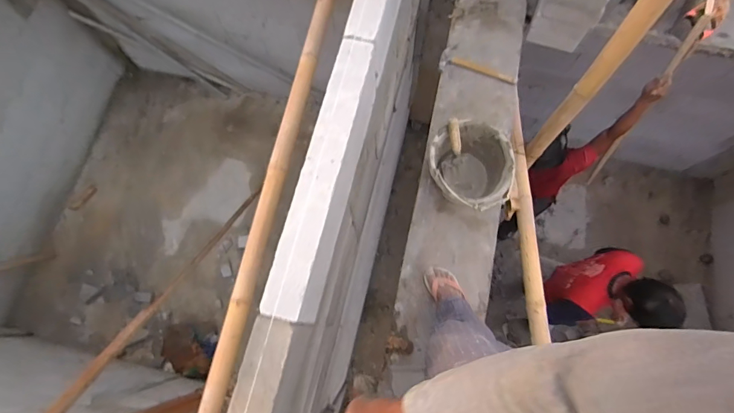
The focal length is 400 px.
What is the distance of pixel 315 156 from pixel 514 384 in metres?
0.563

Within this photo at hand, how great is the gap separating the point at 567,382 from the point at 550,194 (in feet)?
8.460

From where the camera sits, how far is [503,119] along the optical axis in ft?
5.281

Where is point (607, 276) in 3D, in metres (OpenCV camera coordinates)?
(1.234, 0.358, 2.038)

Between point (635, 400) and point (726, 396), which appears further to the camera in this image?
point (635, 400)

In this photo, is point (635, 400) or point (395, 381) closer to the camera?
point (635, 400)

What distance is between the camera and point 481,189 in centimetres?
151.9

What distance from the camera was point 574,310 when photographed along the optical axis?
6.788 ft

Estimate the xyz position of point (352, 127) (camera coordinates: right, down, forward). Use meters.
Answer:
(-0.030, -0.167, 0.834)

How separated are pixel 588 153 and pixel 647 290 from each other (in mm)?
848

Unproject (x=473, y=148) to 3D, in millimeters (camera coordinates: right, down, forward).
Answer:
(396, -214, 1477)

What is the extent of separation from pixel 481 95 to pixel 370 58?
88.2cm

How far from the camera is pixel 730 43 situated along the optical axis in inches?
74.98

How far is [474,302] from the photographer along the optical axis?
138.7 cm

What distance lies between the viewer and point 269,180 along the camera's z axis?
5.402 feet

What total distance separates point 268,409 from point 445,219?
38.47 inches

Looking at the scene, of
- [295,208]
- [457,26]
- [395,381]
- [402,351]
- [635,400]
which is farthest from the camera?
[457,26]

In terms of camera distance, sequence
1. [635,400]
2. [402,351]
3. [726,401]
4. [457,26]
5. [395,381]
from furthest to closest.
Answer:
[457,26] > [402,351] > [395,381] > [635,400] > [726,401]

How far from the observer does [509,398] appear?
39.0 cm

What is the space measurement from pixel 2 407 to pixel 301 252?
176.7 centimetres

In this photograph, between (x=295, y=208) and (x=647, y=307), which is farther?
(x=647, y=307)

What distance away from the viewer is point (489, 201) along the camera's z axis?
4.155 ft

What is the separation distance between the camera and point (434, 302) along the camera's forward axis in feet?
4.524
